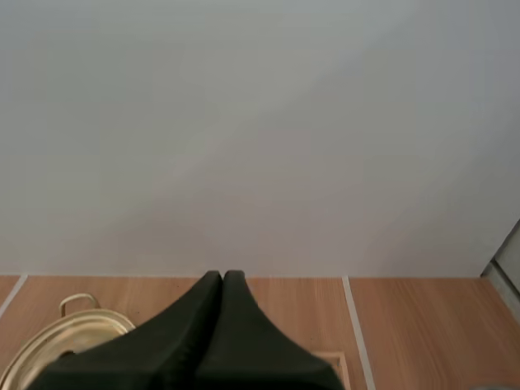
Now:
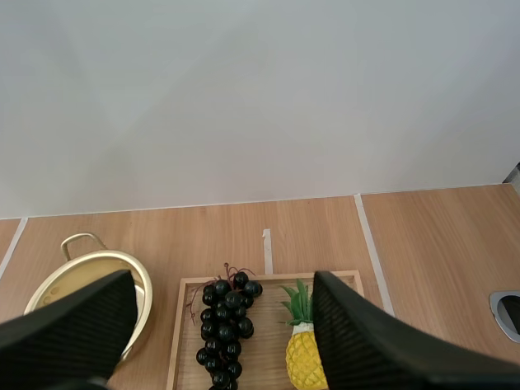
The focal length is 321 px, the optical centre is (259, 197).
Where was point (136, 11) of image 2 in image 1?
[169, 111]
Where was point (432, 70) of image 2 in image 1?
[408, 174]
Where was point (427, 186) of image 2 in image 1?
[410, 274]
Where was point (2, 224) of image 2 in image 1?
[1, 278]
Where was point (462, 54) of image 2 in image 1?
[432, 164]
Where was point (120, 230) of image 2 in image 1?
[116, 294]
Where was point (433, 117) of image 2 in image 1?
[412, 212]
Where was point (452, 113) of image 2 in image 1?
[428, 210]
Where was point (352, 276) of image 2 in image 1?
[337, 358]
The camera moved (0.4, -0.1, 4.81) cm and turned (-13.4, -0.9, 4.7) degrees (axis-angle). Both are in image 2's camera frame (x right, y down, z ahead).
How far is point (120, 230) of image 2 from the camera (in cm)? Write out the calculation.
Same point in image 1: (116, 294)
Lens distortion: small
Corrected for the turn = (116, 294) rotated by (13.4, 0.9, -4.7) degrees = (133, 226)
Disparity in x = 133 - 120 = 13 px
Pixels from centre = 133 - 259 = -126 px
Depth = (focal length * move right - pixels from centre * move ahead) / disparity = (321 * 0.4 - (-126) * 4.81) / 13 = (128.4 - (-606.06)) / 13 = 734.46 / 13 = 56.5 cm
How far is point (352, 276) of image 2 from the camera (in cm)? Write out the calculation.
Same point in image 1: (337, 358)
Lens distortion: small
Corrected for the turn = (337, 358) rotated by (13.4, 0.9, -4.7) degrees = (345, 267)
Disparity in y = 267 - 276 = -9 px, too small to triangulate
Depth: about 46.0 cm
